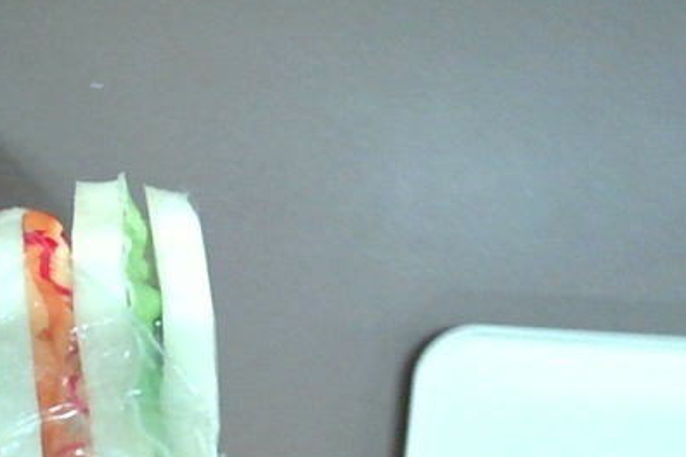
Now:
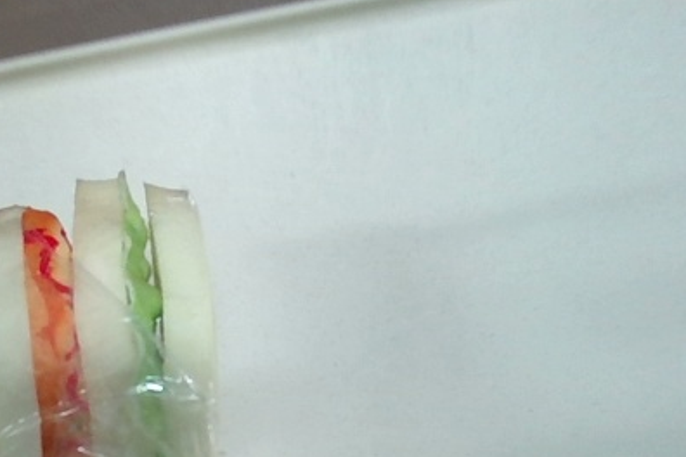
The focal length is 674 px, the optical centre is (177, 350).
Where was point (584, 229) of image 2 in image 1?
out of view
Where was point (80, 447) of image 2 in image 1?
moved
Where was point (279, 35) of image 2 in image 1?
out of view
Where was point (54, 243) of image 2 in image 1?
moved
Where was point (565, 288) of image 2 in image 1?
out of view
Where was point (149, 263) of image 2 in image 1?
moved
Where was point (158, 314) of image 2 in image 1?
moved
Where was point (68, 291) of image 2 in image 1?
moved
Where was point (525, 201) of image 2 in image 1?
out of view
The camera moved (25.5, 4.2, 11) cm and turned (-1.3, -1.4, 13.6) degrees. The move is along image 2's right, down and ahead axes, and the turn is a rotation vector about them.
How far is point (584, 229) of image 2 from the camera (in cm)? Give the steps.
In image 1: out of view, so can't triangulate
Depth by eye ≈ 26.7 cm
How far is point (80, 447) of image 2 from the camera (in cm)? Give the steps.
In image 1: it moved, so can't triangulate
Depth by eye ≈ 12.6 cm
